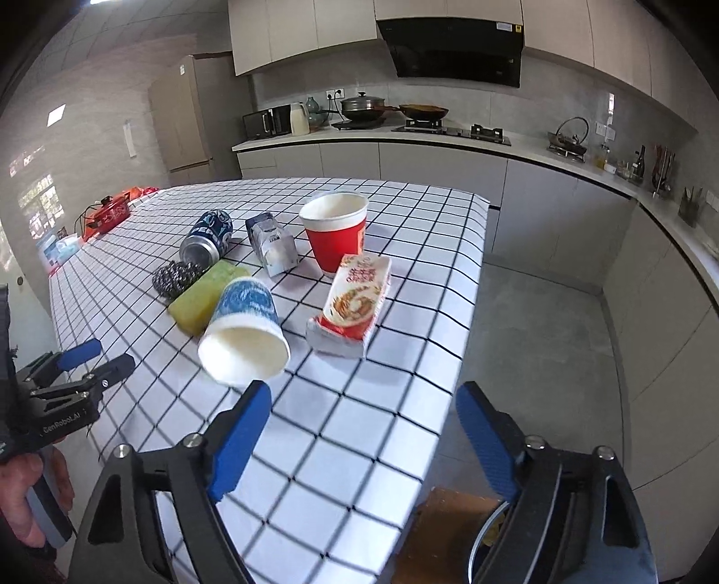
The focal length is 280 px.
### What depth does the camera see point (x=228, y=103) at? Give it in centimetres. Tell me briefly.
Point (x=228, y=103) is at a depth of 171.7 centimetres.

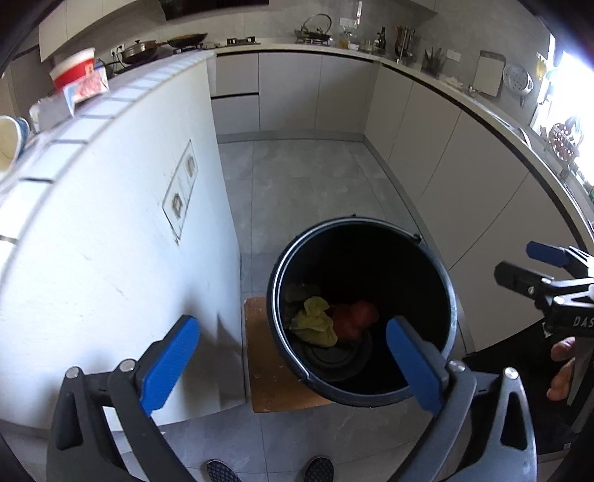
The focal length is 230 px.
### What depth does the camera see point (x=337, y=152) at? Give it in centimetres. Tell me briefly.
Point (x=337, y=152) is at a depth of 161.2 centimetres.

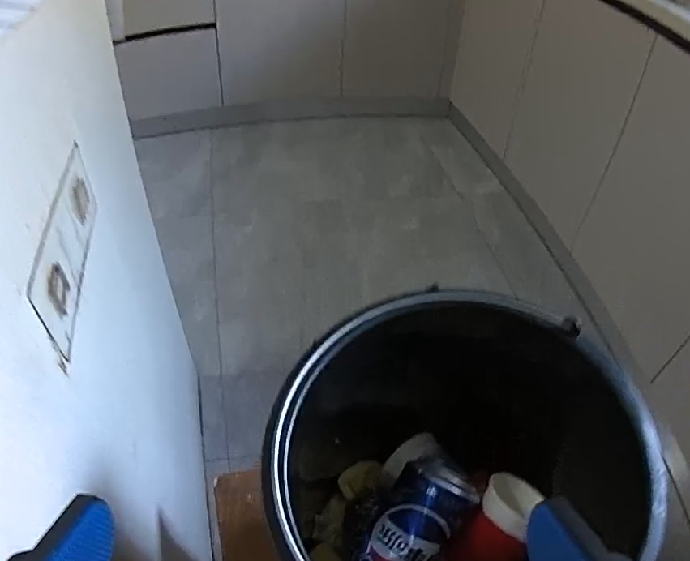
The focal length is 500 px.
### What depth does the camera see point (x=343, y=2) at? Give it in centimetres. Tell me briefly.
Point (x=343, y=2) is at a depth of 151.6 centimetres.

